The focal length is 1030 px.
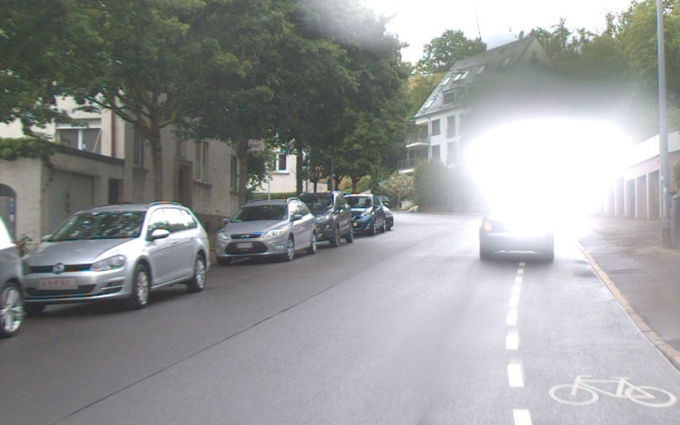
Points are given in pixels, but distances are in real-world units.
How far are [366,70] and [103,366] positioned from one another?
2888 centimetres

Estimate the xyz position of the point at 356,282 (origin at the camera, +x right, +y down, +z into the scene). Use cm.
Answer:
(28, 115, 1778)

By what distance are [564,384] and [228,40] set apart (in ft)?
68.5

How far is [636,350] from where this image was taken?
1015 cm

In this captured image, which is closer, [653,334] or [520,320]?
[653,334]

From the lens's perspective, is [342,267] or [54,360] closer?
[54,360]

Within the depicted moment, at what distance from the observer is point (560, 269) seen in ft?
68.3

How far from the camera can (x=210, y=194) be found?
3976 centimetres

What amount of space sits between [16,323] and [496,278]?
9.05 metres

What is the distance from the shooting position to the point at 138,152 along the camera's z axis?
33542mm

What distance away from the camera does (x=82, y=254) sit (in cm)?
1466

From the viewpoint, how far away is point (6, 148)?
26.7 meters

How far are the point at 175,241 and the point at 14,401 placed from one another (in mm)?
8410

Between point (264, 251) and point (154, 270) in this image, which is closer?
point (154, 270)

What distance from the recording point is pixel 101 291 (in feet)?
47.5

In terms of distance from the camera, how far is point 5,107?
16.8 metres

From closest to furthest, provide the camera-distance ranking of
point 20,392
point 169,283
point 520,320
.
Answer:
point 20,392
point 520,320
point 169,283

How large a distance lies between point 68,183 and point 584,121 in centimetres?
5525

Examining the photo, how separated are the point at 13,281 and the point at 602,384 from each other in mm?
7467

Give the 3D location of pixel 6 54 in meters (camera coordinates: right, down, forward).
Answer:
(-5.79, -2.63, 18.49)

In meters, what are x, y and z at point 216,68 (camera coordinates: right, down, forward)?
(-2.86, -3.19, 24.14)

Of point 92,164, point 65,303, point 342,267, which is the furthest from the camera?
point 92,164

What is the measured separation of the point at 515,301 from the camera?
48.4 feet
